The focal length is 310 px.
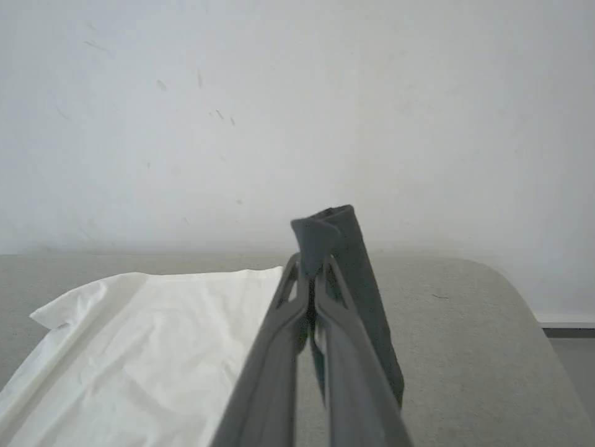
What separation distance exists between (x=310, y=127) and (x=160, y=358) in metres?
0.38

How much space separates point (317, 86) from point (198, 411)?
0.43 metres

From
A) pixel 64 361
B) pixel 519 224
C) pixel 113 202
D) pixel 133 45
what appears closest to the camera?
pixel 64 361

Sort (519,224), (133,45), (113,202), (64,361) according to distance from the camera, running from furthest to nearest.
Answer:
(113,202) > (519,224) > (133,45) > (64,361)

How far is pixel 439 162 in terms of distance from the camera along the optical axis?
48.5 cm

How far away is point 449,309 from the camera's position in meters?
0.39

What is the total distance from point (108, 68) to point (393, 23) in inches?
16.47

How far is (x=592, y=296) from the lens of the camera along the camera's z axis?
1.978 feet

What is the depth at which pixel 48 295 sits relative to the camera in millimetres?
489

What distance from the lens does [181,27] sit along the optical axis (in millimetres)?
418

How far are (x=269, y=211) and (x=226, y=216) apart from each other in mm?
91

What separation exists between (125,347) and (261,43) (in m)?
0.43

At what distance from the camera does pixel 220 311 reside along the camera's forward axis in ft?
1.36

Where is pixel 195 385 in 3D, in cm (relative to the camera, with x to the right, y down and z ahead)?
(-11.0, 17.6, 33.3)

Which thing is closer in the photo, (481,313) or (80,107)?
(481,313)

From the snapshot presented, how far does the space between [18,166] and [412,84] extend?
739 mm

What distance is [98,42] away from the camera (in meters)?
0.44

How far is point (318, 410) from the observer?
0.30m

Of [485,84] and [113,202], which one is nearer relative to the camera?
[485,84]

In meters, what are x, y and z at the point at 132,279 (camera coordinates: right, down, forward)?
(-0.251, 0.086, 0.473)

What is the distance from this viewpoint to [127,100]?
0.49 metres

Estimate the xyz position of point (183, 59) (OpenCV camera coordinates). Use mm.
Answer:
(-165, -236, 444)
